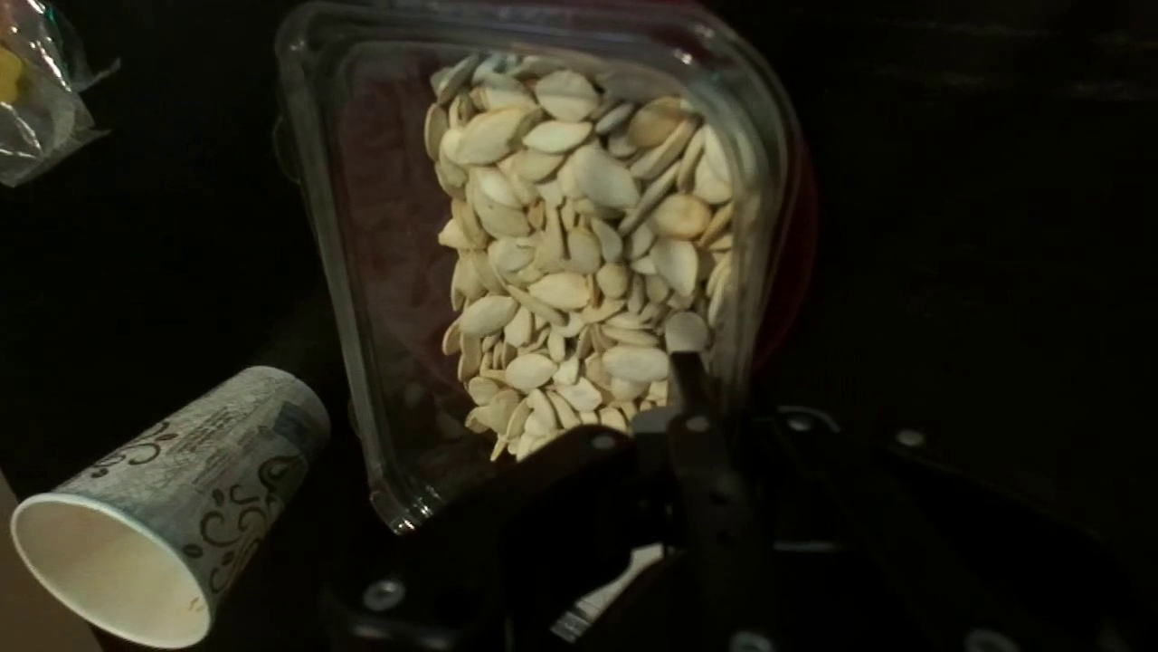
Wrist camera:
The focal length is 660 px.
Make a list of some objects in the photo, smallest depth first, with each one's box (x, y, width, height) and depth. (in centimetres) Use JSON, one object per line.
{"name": "pumpkin seed", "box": [628, 97, 57, 52], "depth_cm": 16.2}
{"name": "pumpkin seed", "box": [676, 126, 32, 68], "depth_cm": 16.3}
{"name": "pumpkin seed", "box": [594, 102, 42, 34], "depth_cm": 16.4}
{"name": "pumpkin seed", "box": [535, 70, 65, 52], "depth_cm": 16.4}
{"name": "pumpkin seed", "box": [630, 120, 66, 60], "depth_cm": 16.5}
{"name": "pumpkin seed", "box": [522, 120, 71, 34], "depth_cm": 16.8}
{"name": "pumpkin seed", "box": [571, 142, 69, 67], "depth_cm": 16.8}
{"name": "pumpkin seed", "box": [649, 194, 63, 46], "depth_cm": 16.9}
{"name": "pumpkin seed", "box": [650, 238, 48, 57], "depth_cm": 17.4}
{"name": "pumpkin seed", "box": [423, 104, 26, 57], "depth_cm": 17.6}
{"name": "pumpkin seed", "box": [595, 264, 36, 36], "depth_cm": 17.9}
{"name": "pumpkin seed", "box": [664, 312, 46, 41], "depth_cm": 18.1}
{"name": "pumpkin seed", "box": [528, 272, 63, 39], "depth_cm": 18.5}
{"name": "pumpkin seed", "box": [603, 345, 66, 38], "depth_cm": 18.7}
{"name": "pumpkin seed", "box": [555, 378, 47, 35], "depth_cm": 19.7}
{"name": "pumpkin seed", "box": [459, 295, 58, 43], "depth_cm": 19.9}
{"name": "pumpkin seed", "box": [506, 353, 51, 39], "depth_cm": 20.0}
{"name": "clear plastic bag", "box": [0, 0, 112, 187], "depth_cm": 30.0}
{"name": "paper cup", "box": [11, 367, 318, 281], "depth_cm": 31.9}

